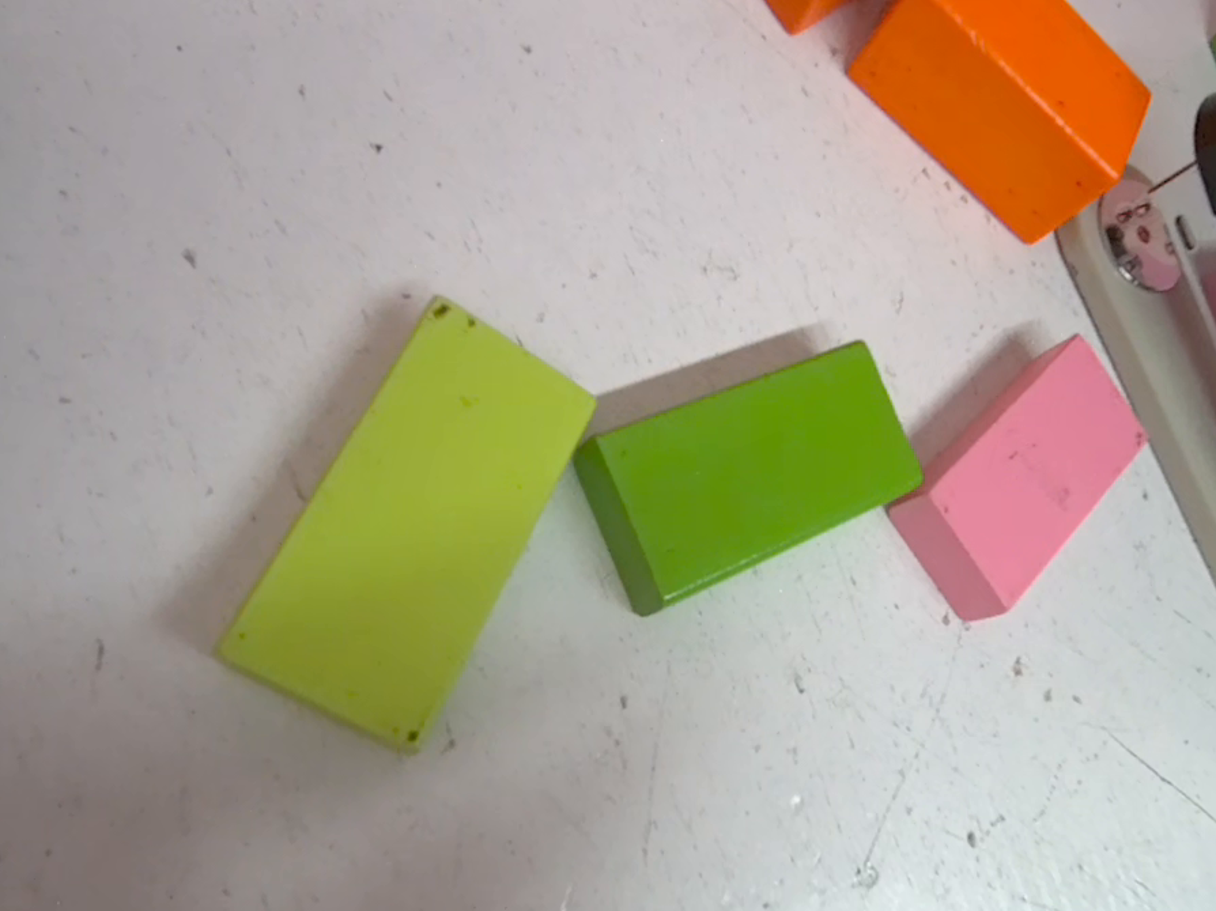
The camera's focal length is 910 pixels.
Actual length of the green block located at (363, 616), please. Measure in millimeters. 58 millimeters.
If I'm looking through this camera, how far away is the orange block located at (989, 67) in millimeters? 191 millimeters.
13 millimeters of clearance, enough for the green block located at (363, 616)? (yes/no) No.
